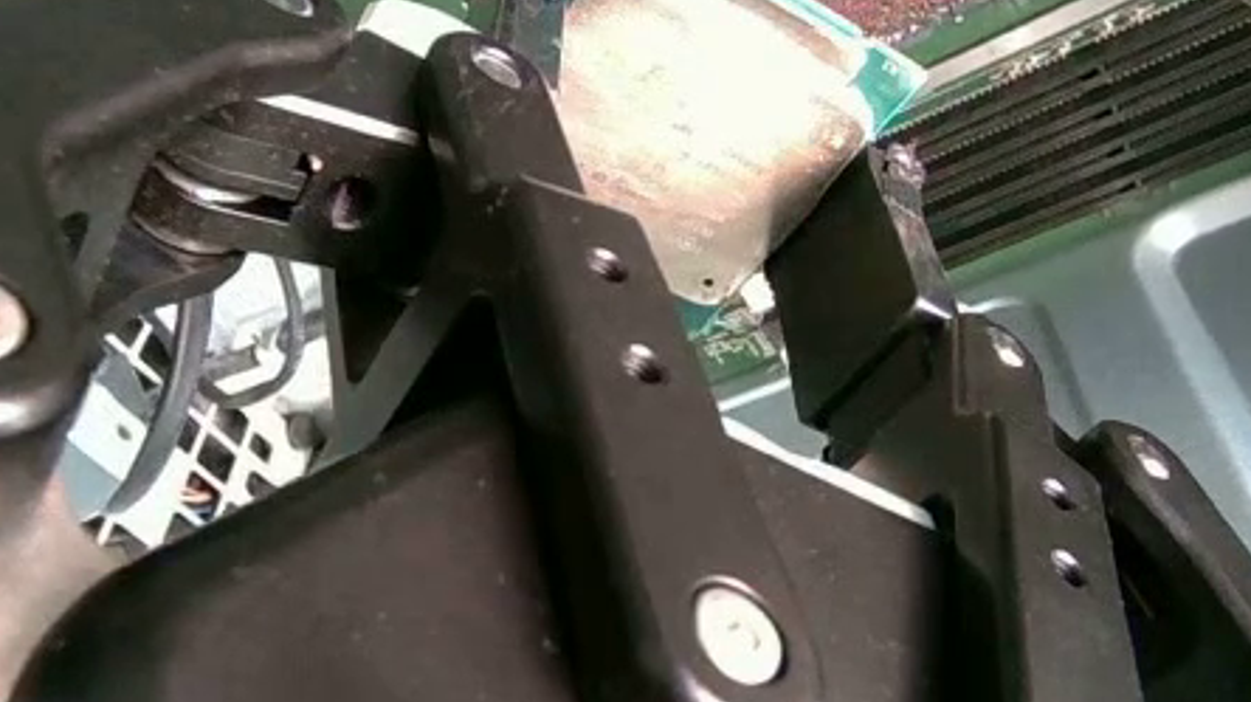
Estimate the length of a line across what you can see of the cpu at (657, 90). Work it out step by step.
Physical span ≈ 4.2 cm
Endpoints: (561, 29), (818, 193)
Span in the image = √((818 - 561)² + (193 - 29)²) = 305 px
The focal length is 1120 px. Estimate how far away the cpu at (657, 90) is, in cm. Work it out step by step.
Depth = focal length · physical span / span in the image = 1120 · 4.2 / 305 = 15.4 cm
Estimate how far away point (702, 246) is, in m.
0.160
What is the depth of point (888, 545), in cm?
9.6
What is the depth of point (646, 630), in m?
0.066
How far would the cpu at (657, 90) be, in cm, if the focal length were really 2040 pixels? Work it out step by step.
Depth = focal length · physical span / span in the image = 2040 · 4.2 / 305 = 28.1 cm
